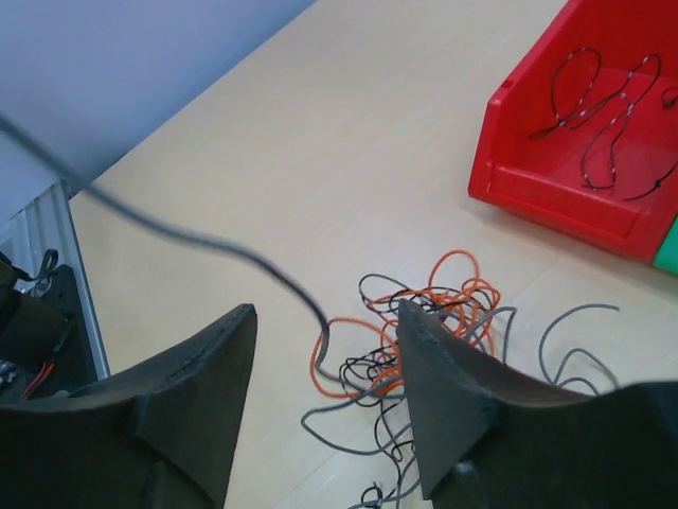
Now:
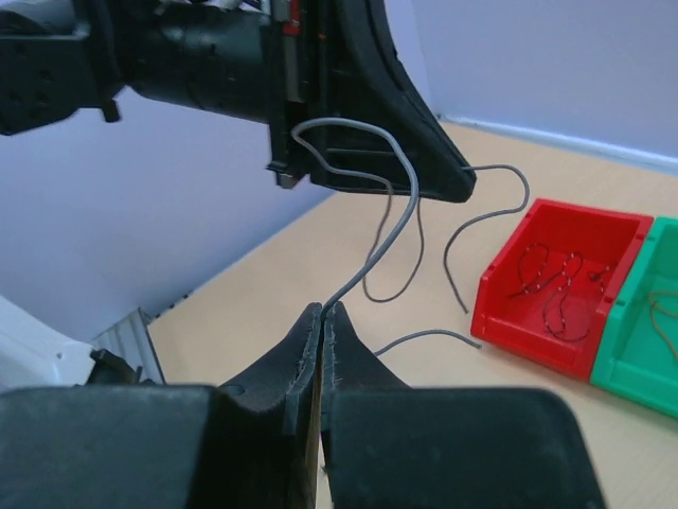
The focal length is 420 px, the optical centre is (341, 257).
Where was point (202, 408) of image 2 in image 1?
on the gripper
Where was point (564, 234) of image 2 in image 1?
[632, 30]
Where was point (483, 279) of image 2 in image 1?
[493, 104]
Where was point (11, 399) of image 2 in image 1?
on the gripper
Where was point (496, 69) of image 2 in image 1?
out of view
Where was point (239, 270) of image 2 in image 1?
[176, 125]
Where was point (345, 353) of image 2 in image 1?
on the gripper
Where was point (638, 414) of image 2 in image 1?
out of view
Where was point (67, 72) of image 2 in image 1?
moved
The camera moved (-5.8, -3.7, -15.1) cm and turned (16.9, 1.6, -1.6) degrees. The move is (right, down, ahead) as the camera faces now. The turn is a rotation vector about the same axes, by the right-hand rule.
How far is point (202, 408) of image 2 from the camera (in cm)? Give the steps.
In image 1: it moves with the camera, so can't triangulate
Estimated depth ~ 3.3 cm
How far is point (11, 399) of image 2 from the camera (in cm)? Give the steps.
In image 1: it moves with the camera, so can't triangulate
Estimated depth ~ 3.4 cm
